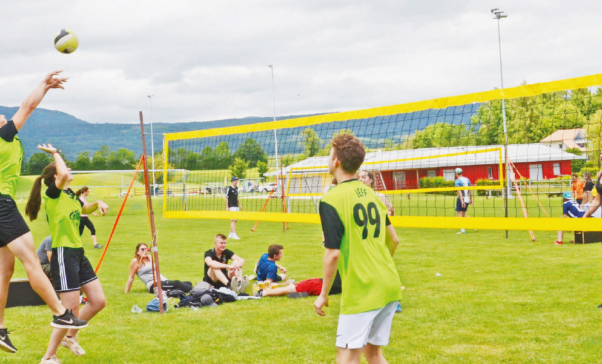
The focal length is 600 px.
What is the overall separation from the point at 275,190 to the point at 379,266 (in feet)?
55.3

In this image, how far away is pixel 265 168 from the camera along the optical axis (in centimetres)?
1546

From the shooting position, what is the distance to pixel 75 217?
18.6 ft

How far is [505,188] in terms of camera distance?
14468 mm

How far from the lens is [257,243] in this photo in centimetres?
1648

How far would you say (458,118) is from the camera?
31.5 ft

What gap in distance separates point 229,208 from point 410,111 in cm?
954

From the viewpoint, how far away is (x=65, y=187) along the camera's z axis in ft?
19.3

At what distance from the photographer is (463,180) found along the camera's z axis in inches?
692

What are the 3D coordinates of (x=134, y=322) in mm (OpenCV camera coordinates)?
(-2042, 1719, 7327)

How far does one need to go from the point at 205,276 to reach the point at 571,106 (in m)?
6.99

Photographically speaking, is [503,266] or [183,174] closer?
[503,266]

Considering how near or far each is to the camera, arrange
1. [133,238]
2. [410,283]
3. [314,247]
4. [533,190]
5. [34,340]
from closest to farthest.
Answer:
[34,340], [410,283], [314,247], [133,238], [533,190]

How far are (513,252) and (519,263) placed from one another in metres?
1.74

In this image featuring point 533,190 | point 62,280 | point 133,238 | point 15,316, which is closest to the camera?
point 62,280

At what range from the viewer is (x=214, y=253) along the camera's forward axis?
946 cm

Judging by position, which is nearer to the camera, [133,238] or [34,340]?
[34,340]

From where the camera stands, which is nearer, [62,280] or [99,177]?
[62,280]

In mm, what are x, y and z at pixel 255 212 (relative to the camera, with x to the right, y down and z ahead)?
(-875, 599, 11591)

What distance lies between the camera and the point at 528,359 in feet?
17.8

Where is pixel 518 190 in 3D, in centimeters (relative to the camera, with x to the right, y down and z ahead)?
(559, 22, 1539)

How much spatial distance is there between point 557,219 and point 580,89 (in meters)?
2.27

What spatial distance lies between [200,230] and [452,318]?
15.6m
